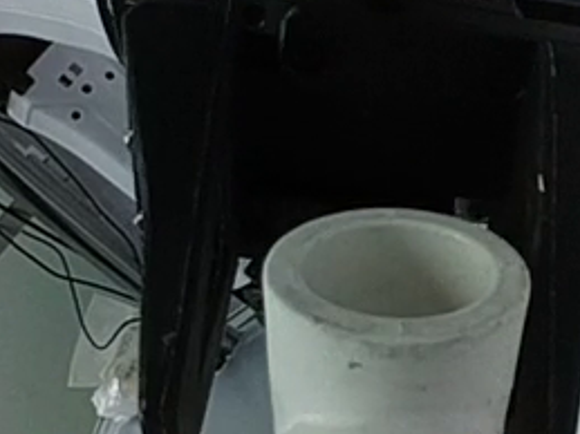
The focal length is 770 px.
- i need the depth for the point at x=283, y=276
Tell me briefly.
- About 96 mm from the camera.
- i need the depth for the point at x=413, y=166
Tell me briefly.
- About 164 mm from the camera.
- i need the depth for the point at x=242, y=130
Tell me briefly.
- About 165 mm from the camera.
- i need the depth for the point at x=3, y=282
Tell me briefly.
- About 1466 mm from the camera.
